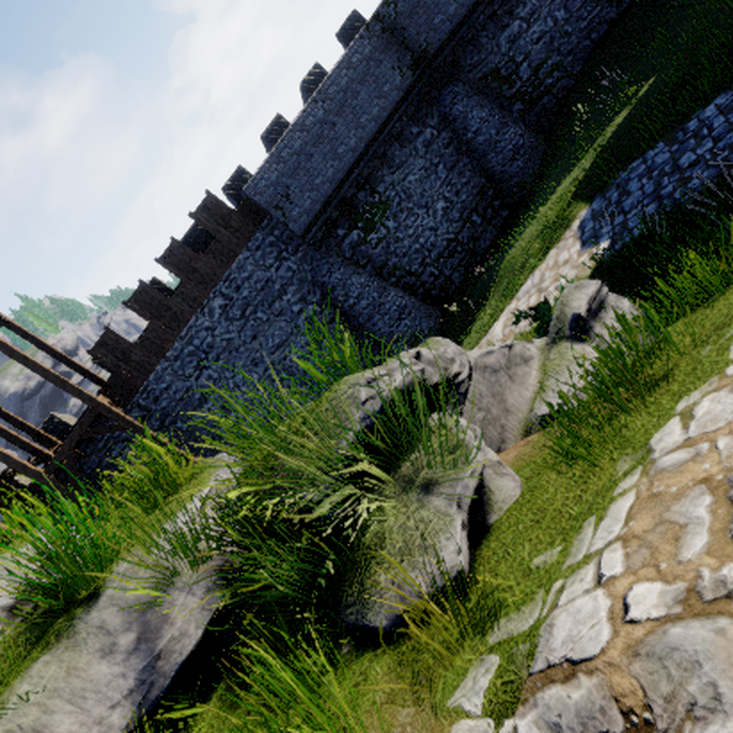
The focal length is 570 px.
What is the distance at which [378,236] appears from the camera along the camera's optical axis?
2246 centimetres

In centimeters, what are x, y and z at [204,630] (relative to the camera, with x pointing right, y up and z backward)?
(-106, -173, -370)

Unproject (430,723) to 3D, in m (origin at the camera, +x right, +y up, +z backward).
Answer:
(0.28, -1.56, -2.47)

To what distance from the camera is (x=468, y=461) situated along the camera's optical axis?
3458 mm

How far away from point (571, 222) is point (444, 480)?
444 inches

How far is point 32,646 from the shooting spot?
12.3 feet

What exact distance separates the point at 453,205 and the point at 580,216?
35.8 ft

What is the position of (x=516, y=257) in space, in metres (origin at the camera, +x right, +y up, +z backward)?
(3.95, 2.86, -15.16)

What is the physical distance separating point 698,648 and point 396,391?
219 cm

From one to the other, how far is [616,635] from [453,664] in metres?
1.08

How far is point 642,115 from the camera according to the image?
13.3 meters

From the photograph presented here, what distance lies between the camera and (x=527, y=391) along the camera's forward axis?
5.58 meters

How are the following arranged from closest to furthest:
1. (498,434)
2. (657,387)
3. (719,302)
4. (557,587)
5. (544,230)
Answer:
(557,587) < (657,387) < (719,302) < (498,434) < (544,230)

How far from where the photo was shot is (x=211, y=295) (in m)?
20.8

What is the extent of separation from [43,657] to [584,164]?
15.6m

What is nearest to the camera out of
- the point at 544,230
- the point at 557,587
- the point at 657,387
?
the point at 557,587

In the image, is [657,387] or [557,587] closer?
[557,587]

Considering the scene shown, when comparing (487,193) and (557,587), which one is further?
(487,193)

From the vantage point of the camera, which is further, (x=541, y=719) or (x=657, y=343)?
(x=657, y=343)

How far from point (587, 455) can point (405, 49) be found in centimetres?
2189

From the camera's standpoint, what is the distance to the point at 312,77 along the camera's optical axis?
81.9 ft

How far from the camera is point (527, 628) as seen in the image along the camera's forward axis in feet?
8.06

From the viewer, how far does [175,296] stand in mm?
20437
